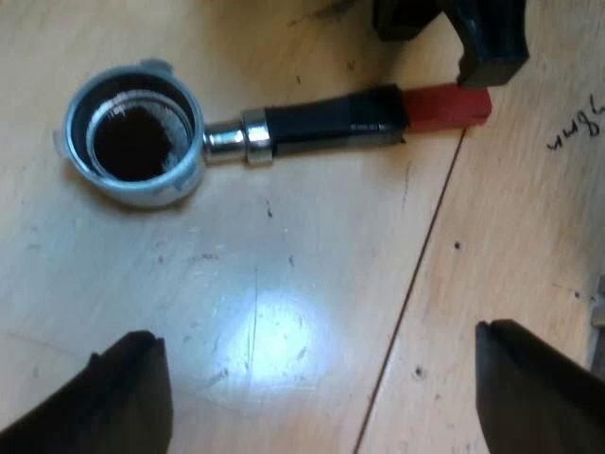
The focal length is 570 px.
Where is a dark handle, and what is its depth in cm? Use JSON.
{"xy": [369, 117], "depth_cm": 29.0}
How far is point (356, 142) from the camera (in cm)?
29.7
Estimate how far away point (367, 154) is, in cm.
30.6
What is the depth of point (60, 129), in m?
0.284
